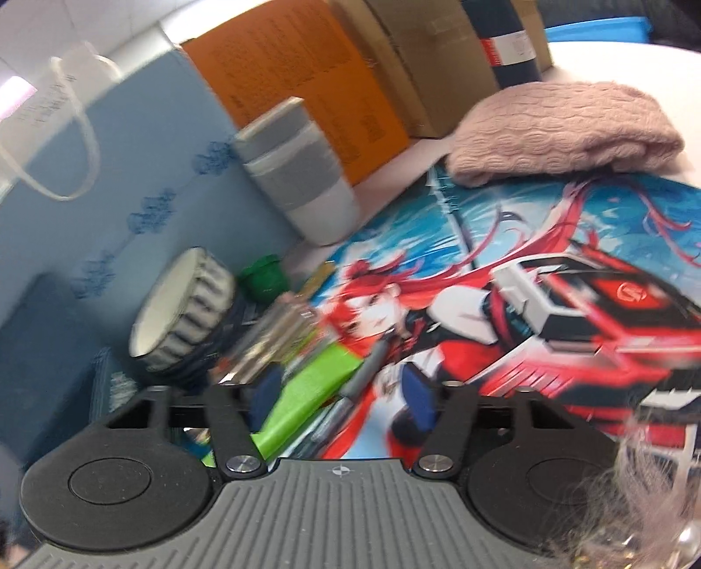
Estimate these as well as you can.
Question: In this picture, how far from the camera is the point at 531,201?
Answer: 8.9 inches

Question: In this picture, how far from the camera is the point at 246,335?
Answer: 9.2 inches

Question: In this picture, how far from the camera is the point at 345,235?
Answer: 13.2 inches

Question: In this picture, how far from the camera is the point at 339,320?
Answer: 9.8 inches

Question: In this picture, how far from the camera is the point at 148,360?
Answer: 8.7 inches

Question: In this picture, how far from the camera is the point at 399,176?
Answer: 14.8 inches

